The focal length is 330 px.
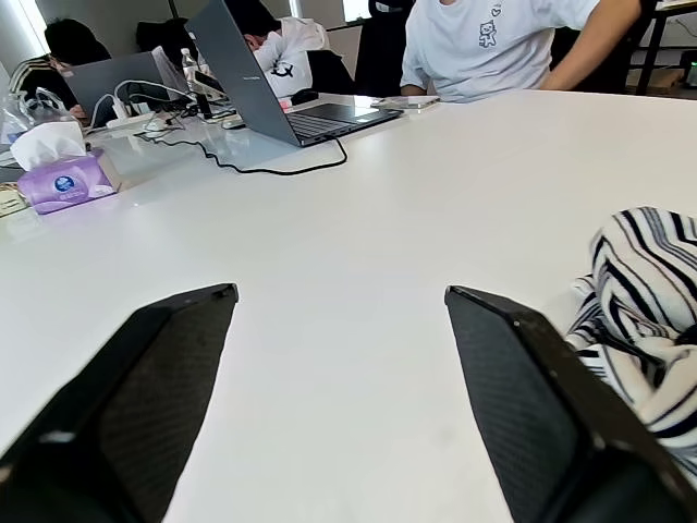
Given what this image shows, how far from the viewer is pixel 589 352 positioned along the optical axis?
0.158m

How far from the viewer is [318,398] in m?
0.192

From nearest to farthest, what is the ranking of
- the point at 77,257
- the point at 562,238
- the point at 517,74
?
the point at 562,238 < the point at 77,257 < the point at 517,74

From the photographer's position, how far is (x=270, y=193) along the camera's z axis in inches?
18.80

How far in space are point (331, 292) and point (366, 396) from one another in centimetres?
10.4

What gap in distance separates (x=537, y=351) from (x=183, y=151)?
889 millimetres

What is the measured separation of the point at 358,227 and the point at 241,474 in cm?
25.4

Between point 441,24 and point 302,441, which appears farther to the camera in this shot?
point 441,24

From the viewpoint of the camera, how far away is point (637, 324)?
0.514 feet

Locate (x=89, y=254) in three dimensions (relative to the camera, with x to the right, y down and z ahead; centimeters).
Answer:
(-32.3, -3.0, 40.9)

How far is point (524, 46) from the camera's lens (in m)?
0.894

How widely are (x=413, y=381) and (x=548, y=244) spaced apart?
0.586ft

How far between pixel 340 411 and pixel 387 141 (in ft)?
1.762

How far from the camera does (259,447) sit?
0.173 meters

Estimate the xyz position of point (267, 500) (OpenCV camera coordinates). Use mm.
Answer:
(-38, 102, 151)

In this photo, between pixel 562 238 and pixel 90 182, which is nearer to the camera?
pixel 562 238

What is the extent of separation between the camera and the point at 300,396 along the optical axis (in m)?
0.195

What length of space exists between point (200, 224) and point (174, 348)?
40.3 cm

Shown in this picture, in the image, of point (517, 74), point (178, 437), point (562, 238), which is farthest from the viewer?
point (517, 74)

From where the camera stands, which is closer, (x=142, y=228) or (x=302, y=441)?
(x=302, y=441)

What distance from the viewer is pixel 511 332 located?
0.066 m

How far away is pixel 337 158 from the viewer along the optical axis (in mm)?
557

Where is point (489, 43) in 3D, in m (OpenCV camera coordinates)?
(0.382, -0.649, 0.908)
